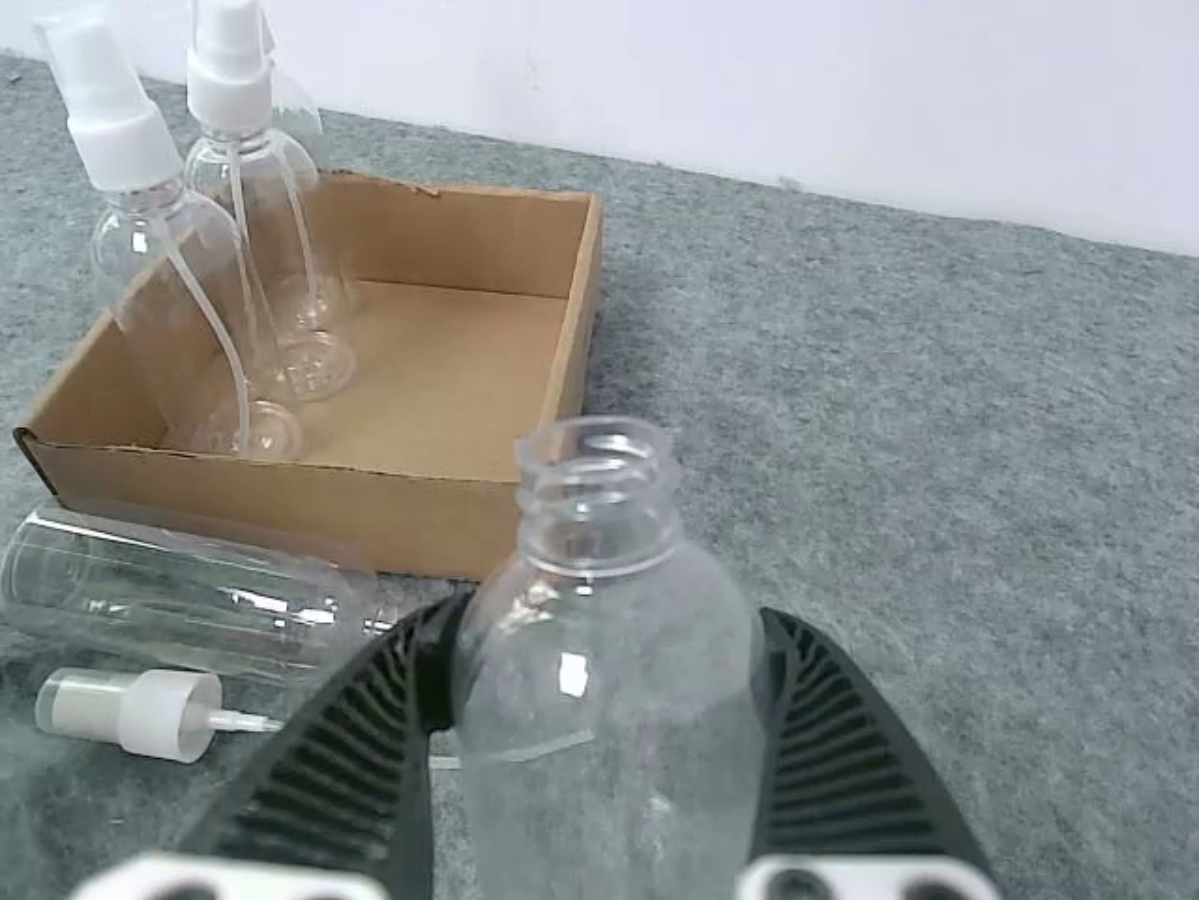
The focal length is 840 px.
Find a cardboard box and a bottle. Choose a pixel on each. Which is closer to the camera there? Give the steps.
Cardboard box: pixel (476, 276), depth: about 35.2 cm
Bottle: pixel (609, 647), depth: about 11.3 cm
Comparison: 11.3 < 35.2
Closer to the camera: bottle
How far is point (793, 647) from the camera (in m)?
0.117
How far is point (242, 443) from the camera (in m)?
0.293
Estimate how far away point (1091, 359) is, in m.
0.349
